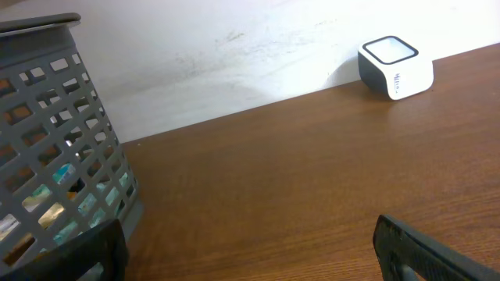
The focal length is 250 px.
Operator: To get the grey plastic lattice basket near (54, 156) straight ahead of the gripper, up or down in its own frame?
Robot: down
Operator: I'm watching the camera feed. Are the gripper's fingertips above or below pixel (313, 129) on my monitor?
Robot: below
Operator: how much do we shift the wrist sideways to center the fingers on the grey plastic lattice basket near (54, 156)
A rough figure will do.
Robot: 21 centimetres left
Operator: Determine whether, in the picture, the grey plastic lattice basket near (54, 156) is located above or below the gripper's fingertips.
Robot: above
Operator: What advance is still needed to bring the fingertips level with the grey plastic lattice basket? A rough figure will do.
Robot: 16 centimetres
